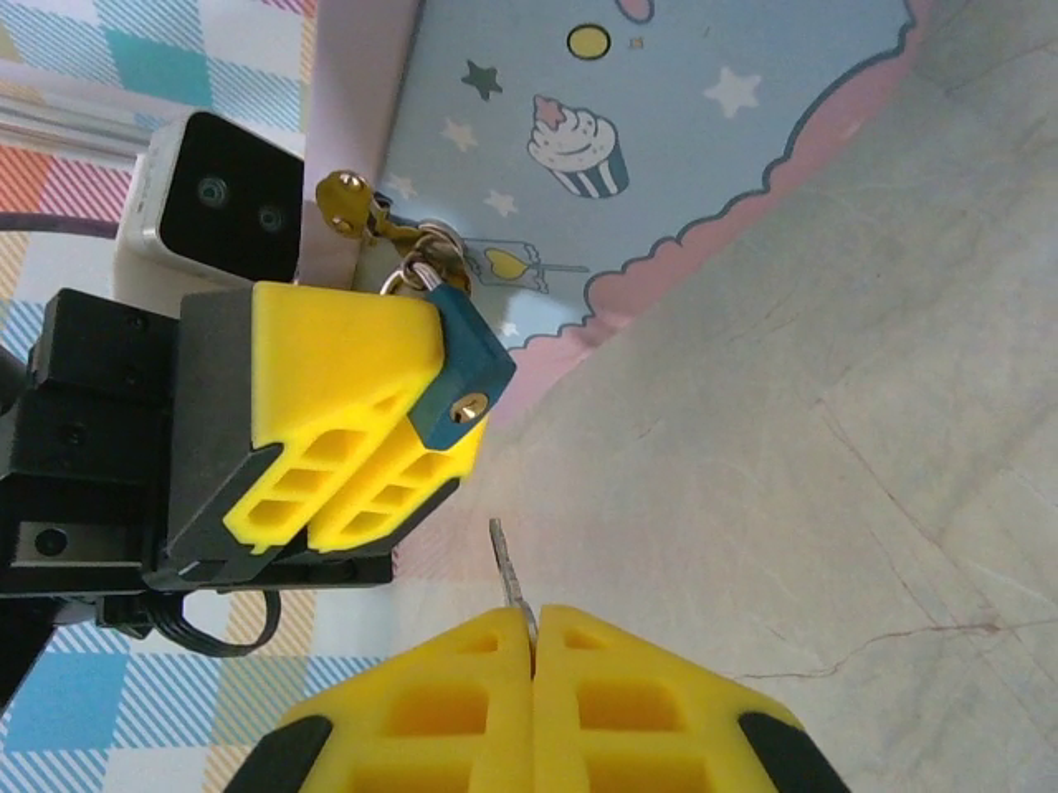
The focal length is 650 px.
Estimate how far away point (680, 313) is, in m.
0.217
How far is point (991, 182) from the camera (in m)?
0.119
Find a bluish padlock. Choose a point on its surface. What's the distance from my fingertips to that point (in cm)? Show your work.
Where the fingertips would meet: pixel (531, 643), depth ≈ 9.3 cm
Bluish padlock: pixel (475, 375), depth ≈ 12.3 cm
Ahead = object depth − fingertip depth = 12.3 − 9.3 = 3.0 cm
Right of the fingertips ≈ -1.0 cm
Down from the fingertips ≈ -3.9 cm
Straight-line distance = √(ahead² + right² + down²) = √(3.0² + (-1.0)² + (-3.9)²) = 5.0 cm
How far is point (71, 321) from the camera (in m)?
0.146
